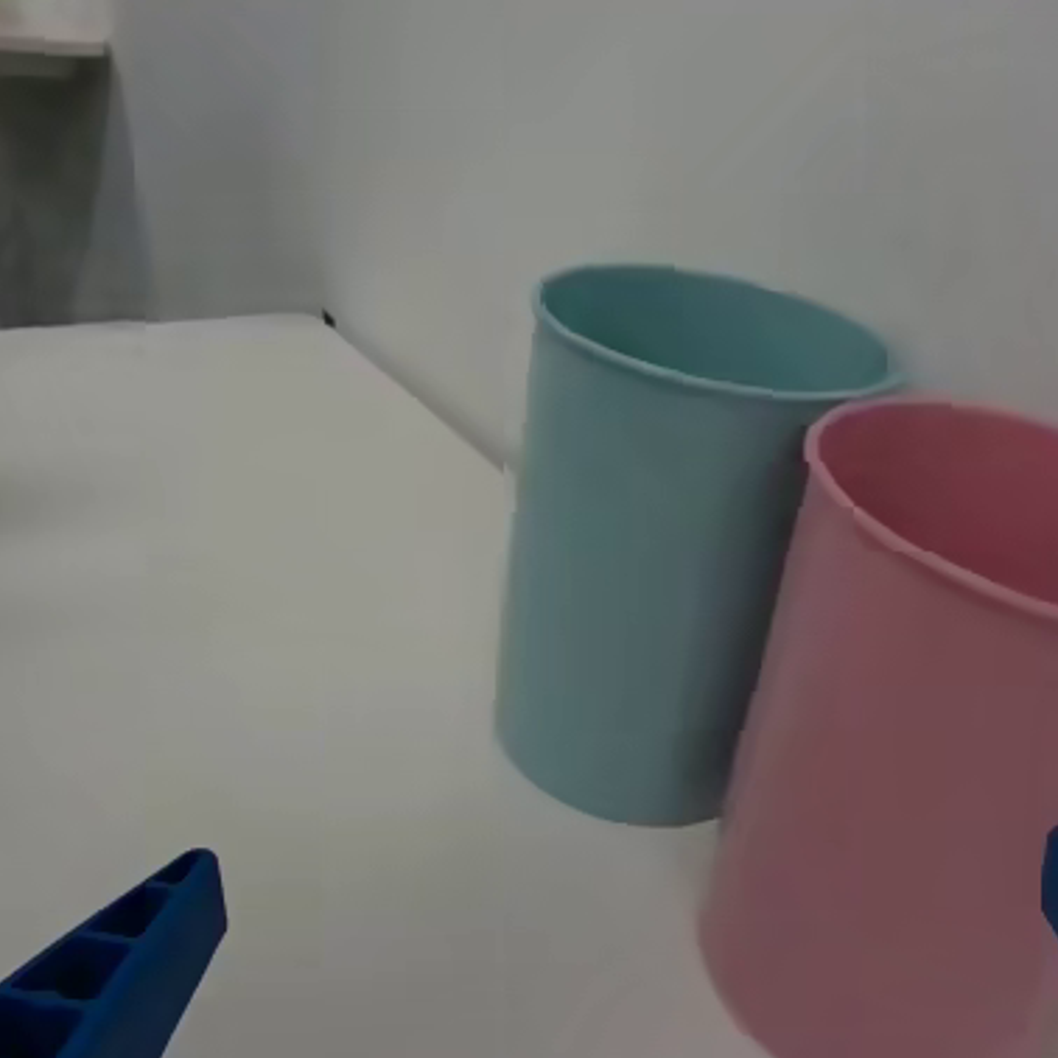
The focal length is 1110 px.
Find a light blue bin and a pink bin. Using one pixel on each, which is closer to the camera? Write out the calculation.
Light blue bin: pixel (659, 480), depth ≈ 42.7 cm
Pink bin: pixel (953, 642), depth ≈ 31.6 cm
Compare the depths: 31.6 < 42.7
Closer: pink bin
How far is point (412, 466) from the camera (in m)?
0.807
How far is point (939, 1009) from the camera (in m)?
0.382
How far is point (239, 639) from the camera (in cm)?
59.0
